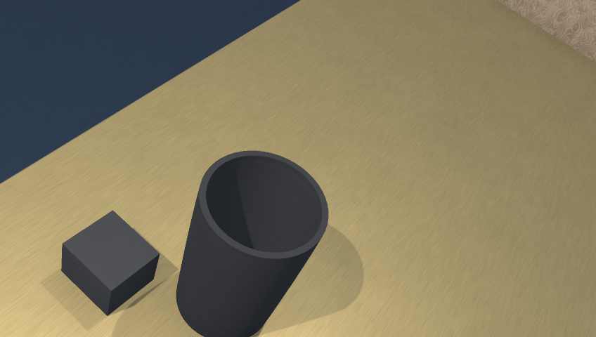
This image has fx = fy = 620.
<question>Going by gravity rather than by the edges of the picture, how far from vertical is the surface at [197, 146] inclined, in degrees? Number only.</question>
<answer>90</answer>
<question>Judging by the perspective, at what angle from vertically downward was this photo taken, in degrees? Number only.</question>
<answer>44</answer>
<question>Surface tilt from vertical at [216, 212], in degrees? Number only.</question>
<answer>2</answer>
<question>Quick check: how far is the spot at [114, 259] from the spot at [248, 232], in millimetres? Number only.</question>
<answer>106</answer>
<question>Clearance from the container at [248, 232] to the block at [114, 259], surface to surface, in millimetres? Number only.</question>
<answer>17</answer>
